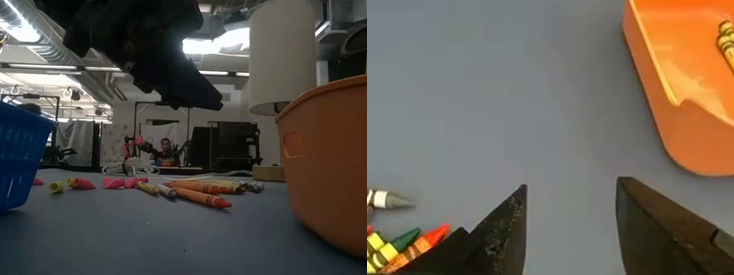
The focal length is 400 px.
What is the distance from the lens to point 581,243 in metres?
0.197

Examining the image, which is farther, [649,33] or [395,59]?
[649,33]

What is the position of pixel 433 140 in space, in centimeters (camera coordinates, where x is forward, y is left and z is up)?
(22.1, 6.6, -0.2)

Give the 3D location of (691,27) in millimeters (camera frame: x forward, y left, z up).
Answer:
(289, -101, 79)

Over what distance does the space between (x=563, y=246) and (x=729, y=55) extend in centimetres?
17.3

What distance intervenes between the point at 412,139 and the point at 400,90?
1.48 inches

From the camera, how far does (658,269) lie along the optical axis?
0.080 meters

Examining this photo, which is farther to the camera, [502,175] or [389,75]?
[389,75]

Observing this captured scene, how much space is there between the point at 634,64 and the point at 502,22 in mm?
96

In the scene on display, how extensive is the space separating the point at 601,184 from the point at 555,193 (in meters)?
0.026

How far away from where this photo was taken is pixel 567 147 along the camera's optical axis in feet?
0.745

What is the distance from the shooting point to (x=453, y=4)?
0.933 feet

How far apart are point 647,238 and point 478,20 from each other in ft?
0.757

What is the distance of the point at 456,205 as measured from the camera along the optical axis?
0.659 feet

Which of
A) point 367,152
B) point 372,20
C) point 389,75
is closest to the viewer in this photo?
point 367,152

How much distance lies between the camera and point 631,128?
24.0 cm

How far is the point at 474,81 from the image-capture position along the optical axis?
24.7 centimetres

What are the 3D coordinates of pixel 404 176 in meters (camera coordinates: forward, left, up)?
(0.207, 0.078, -0.021)

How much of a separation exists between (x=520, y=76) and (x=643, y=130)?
8.3 centimetres

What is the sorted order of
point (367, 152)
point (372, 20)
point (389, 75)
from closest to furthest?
point (367, 152) → point (389, 75) → point (372, 20)

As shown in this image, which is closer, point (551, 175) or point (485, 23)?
point (551, 175)

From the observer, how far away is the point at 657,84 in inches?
8.58

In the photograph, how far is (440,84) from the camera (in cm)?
24.3
